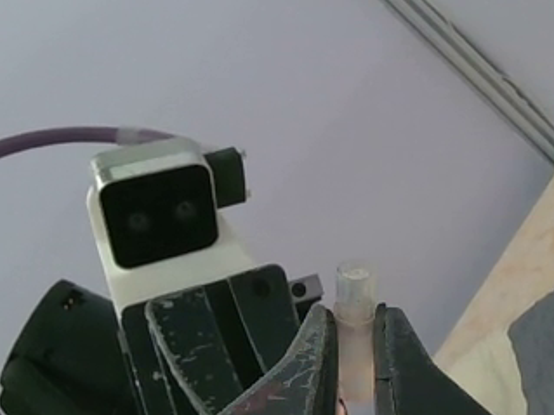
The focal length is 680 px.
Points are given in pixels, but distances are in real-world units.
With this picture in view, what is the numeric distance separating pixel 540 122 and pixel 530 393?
1.591 feet

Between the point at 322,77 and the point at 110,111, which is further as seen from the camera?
the point at 322,77

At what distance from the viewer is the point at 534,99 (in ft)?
3.029

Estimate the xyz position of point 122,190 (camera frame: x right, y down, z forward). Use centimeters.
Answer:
(-5.5, -0.6, 25.7)

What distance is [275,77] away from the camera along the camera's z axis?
874 millimetres

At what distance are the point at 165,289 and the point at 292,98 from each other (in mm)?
634

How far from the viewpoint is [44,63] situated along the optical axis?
0.820 m

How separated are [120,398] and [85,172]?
0.542 m

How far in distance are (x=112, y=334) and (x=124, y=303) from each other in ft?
0.219

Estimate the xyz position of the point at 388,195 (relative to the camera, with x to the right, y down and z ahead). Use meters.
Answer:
(0.149, -0.016, 0.901)

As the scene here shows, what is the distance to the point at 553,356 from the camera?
1.880ft

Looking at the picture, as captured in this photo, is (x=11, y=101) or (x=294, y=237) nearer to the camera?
(x=11, y=101)

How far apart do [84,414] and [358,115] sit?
646 mm

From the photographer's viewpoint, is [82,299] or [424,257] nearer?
[82,299]

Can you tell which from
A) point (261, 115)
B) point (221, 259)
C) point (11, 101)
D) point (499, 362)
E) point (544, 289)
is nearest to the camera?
point (221, 259)

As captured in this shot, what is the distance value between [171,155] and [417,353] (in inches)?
6.75

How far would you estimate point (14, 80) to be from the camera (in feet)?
2.668

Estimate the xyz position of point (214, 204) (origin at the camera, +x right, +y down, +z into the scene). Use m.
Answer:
(-0.024, -0.001, 0.275)

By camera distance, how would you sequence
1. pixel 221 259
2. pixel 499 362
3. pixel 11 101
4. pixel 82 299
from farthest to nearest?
pixel 11 101 > pixel 499 362 > pixel 82 299 > pixel 221 259

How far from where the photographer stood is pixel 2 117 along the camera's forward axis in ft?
2.655

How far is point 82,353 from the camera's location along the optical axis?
1.061 feet

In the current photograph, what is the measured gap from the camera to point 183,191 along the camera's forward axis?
0.874ft

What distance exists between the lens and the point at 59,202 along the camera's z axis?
0.818m
